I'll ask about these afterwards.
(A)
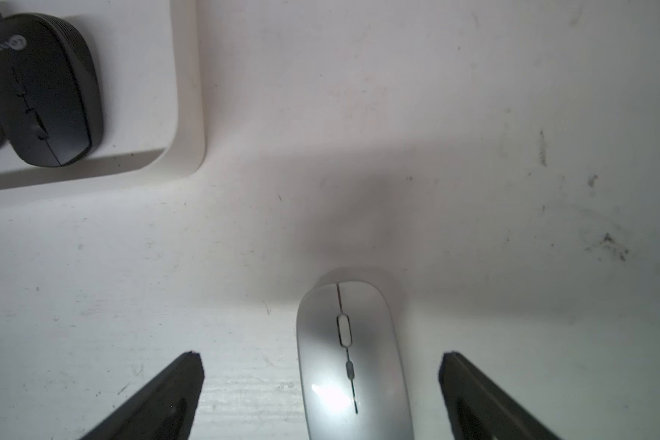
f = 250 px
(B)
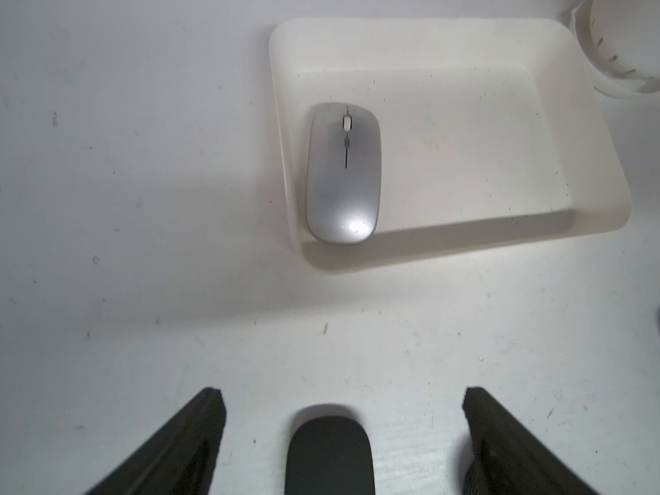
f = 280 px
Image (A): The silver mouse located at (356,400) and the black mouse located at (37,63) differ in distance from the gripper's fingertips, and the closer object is the silver mouse.
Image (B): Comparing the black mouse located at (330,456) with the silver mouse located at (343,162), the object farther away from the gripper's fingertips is the silver mouse.
